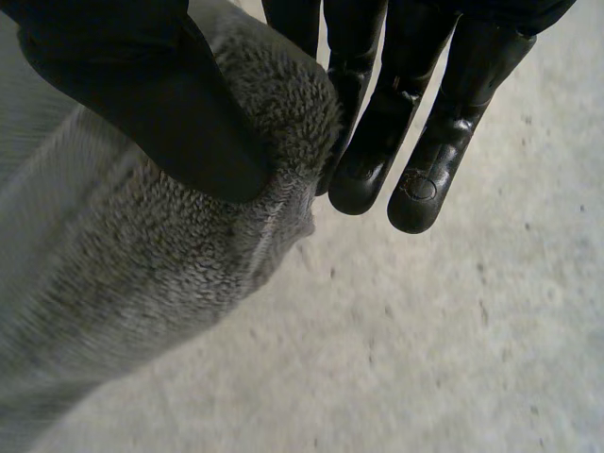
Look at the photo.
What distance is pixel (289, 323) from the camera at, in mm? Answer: Approx. 559 millimetres
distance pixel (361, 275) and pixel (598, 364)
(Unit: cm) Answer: Approx. 46.3 centimetres
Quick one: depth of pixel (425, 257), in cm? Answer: Approx. 61.9 centimetres
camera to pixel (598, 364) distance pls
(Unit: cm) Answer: Approx. 64.9 centimetres
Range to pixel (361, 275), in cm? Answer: Approx. 59.3 centimetres
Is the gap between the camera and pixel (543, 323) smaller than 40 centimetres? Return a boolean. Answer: False
